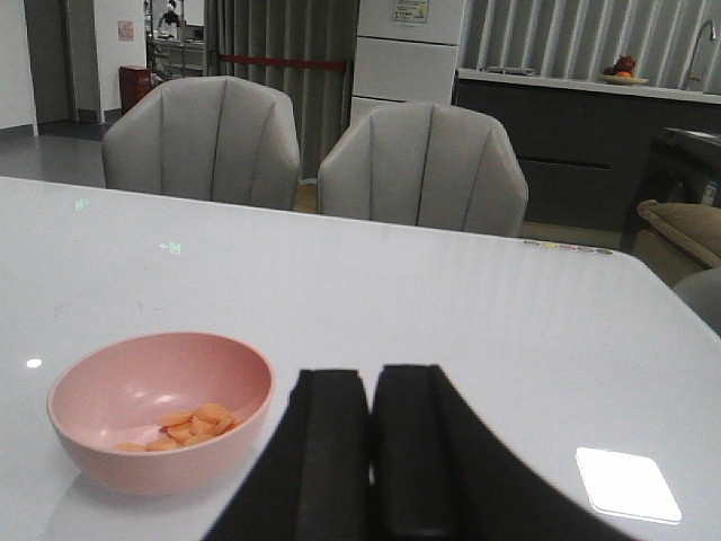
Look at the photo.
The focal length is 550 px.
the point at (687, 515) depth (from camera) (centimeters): 36.6
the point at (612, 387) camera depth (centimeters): 50.8
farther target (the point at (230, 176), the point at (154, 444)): point at (230, 176)
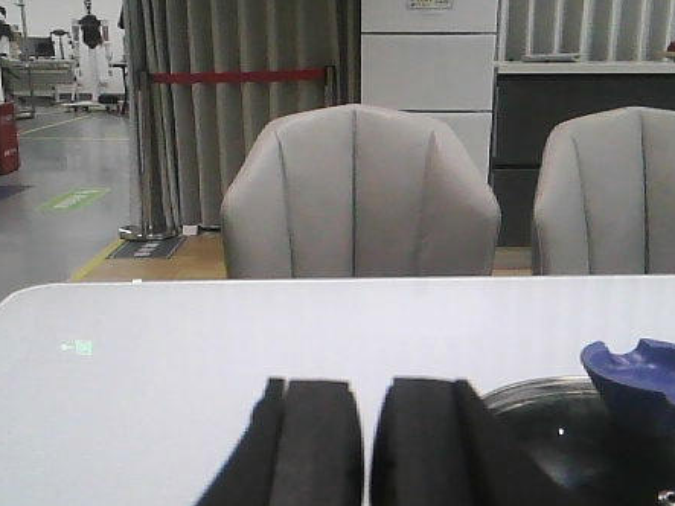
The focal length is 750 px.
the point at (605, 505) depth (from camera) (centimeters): 30.9
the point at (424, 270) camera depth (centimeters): 135.1
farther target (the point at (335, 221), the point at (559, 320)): point at (335, 221)
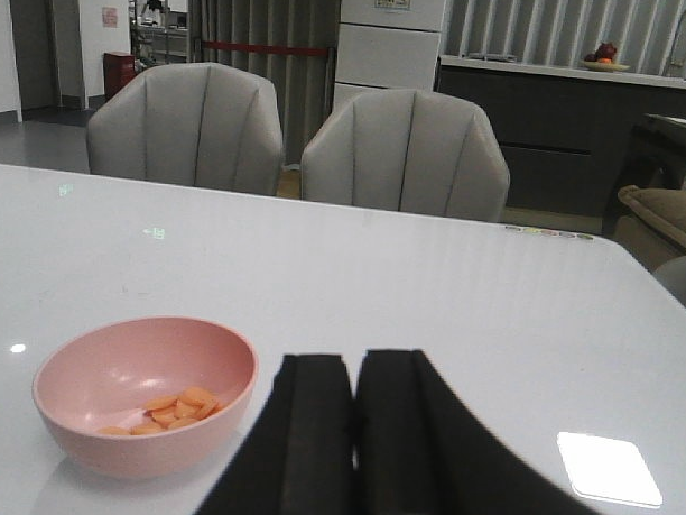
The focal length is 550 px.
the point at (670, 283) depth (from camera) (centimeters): 72.8
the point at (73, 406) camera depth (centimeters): 36.1
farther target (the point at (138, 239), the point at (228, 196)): point at (228, 196)
